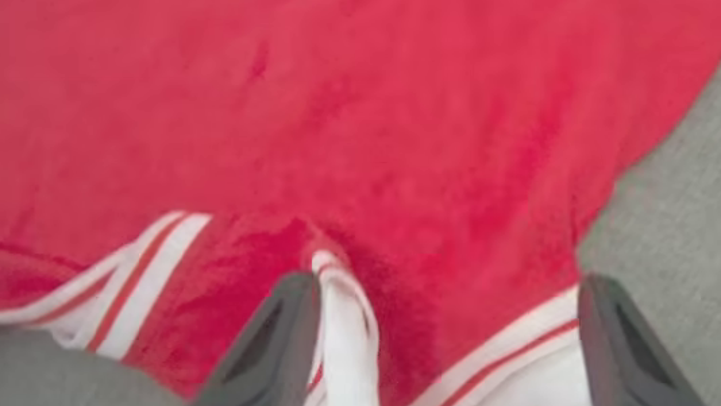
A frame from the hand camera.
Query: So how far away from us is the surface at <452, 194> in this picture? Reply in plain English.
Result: Roughly 23.6 centimeters.
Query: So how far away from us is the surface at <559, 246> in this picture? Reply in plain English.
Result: Roughly 21.8 centimeters.
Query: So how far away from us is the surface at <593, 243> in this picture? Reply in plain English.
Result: Roughly 22.0 centimeters.
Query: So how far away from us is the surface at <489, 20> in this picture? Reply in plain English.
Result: Roughly 26.9 centimeters.
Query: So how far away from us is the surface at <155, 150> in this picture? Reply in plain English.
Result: Roughly 27.3 centimeters.
